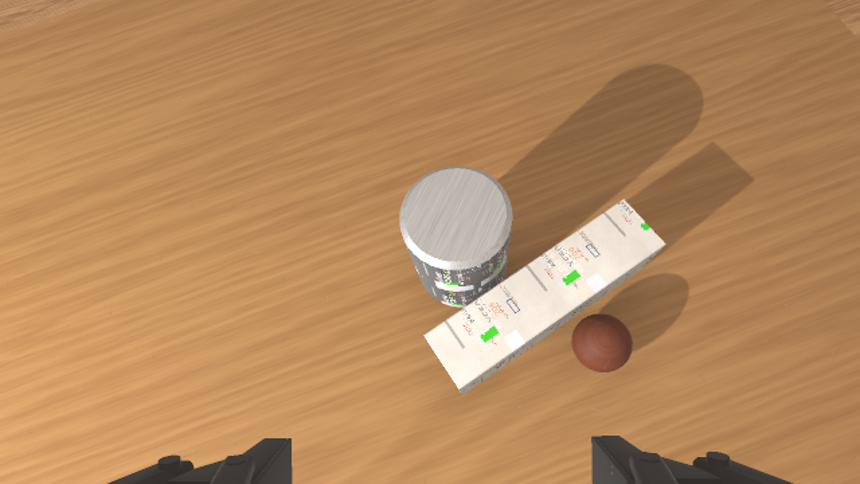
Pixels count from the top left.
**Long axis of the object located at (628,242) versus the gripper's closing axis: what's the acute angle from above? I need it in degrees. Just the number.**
33

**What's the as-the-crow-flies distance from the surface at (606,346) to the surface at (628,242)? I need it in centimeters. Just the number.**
7.5

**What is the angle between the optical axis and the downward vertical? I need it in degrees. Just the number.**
22

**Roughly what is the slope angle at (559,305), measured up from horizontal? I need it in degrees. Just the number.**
1

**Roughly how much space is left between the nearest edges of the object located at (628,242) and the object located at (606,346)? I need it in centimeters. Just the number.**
0.7

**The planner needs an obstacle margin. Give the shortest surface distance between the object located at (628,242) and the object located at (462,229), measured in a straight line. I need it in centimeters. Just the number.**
0.6

